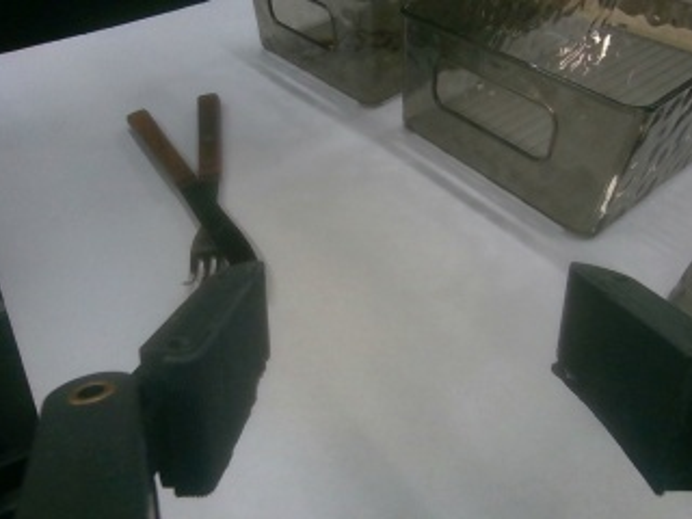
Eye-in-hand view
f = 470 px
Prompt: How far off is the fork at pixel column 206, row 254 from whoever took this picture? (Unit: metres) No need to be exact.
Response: 0.25

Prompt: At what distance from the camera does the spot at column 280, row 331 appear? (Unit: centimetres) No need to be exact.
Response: 22

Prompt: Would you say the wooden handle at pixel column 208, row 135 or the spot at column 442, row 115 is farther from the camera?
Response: wooden handle at pixel column 208, row 135

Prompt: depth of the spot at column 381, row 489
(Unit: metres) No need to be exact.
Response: 0.17

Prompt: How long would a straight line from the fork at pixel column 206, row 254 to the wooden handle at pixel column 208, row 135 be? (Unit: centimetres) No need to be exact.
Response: 11

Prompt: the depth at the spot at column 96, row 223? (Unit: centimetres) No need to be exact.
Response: 28

